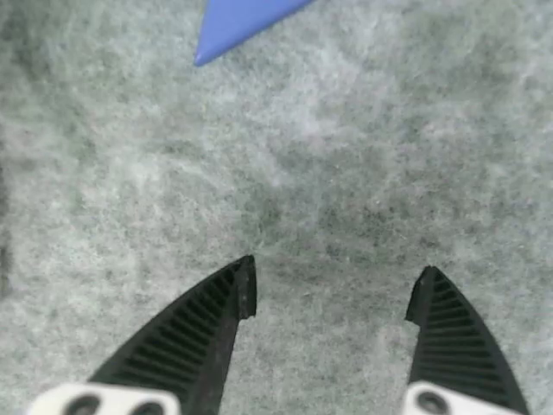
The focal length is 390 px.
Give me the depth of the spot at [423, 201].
Approximately 12.6 cm.

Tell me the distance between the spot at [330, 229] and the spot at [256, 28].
Approximately 6.4 cm.

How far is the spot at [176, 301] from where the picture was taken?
Approximately 10.1 cm.

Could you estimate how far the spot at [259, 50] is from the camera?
Approximately 11.6 cm.

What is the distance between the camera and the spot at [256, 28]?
Approximately 10.8 cm.

